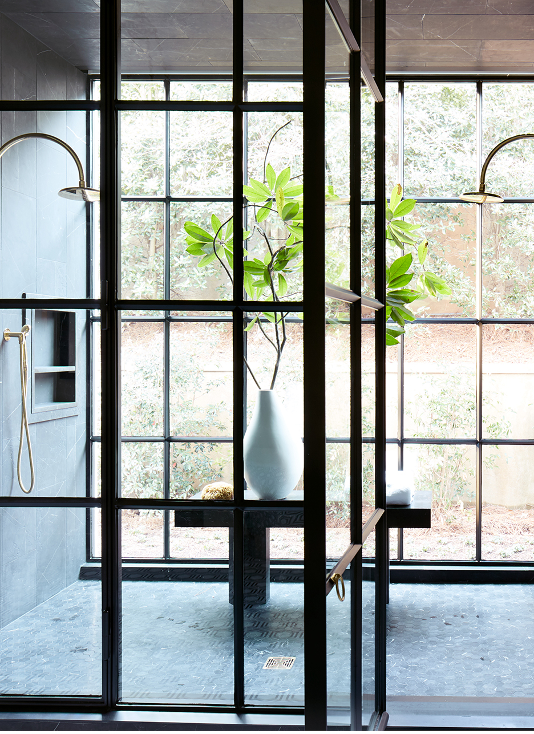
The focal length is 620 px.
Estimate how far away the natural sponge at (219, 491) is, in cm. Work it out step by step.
Endpoints: (201, 491), (233, 492)
Physical size ≈ 10.7 cm
Size in pixels = √((233 − 201)² + (492 − 491)²) = 32 px
Distance = focal length × physical size ÷ size in pixels = 620 × 10.7 ÷ 32 = 207.3 cm
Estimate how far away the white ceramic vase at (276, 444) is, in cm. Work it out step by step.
Endpoints: (272, 390), (272, 499)
Physical size ≈ 36.8 cm
Size in pixels = 499 − 390 = 109 px
Distance = focal length × physical size ÷ size in pixels = 620 × 36.8 ÷ 109 = 209.3 cm
